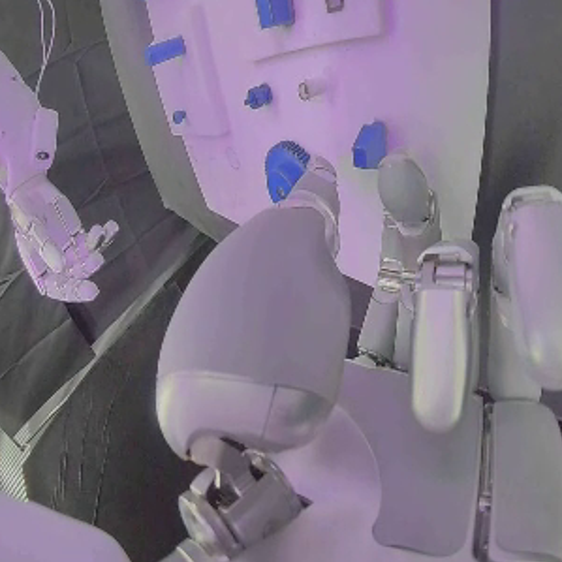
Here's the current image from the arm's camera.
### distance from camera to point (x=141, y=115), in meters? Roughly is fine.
Roughly 0.49 m.

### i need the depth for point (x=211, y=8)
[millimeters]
Roughly 167 mm.

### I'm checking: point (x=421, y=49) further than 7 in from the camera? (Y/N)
N.

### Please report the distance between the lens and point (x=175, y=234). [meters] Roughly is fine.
Roughly 1.38 m.

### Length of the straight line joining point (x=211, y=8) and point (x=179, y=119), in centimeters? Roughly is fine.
Roughly 12 cm.

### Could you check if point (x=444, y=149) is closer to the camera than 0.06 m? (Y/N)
N.

